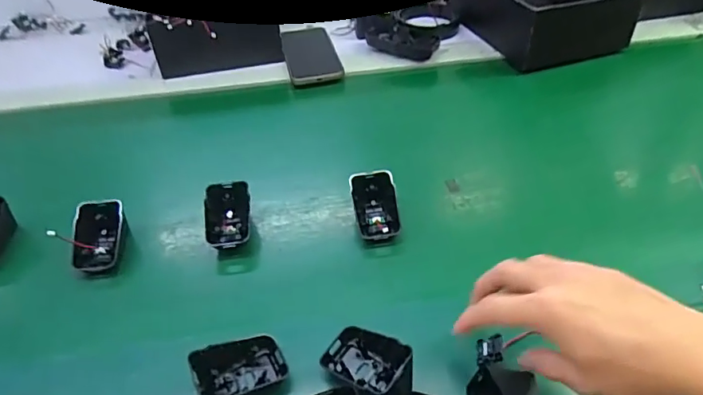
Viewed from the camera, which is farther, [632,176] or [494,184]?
[494,184]

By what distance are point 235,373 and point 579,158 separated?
0.782 meters

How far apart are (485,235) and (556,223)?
13.9 centimetres

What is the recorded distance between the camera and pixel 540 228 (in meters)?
1.008

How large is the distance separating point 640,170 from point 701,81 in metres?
0.172

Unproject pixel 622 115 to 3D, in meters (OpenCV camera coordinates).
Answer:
(0.471, -0.144, 0.875)

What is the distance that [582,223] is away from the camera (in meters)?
0.972

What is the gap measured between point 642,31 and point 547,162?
0.272 meters

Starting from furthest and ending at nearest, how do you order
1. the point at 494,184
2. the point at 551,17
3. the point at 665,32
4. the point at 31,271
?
the point at 494,184 > the point at 665,32 > the point at 551,17 > the point at 31,271

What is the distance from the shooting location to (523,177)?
98.7cm

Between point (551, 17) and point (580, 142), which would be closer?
point (551, 17)

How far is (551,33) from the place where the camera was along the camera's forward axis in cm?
67.9

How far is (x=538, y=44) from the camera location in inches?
26.70

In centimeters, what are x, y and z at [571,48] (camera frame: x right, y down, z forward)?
(31.2, -21.1, 71.4)

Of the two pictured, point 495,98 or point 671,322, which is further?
point 495,98

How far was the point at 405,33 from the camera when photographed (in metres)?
0.765

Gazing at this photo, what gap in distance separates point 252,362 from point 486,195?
730mm

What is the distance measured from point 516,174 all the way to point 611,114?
0.645 ft

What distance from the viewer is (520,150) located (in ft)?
3.177

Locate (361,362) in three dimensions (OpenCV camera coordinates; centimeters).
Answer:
(0.8, 13.1, 39.9)

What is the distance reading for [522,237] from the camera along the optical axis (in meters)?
1.025

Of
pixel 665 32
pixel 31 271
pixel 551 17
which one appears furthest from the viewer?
pixel 665 32

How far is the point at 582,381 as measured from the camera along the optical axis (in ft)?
0.984
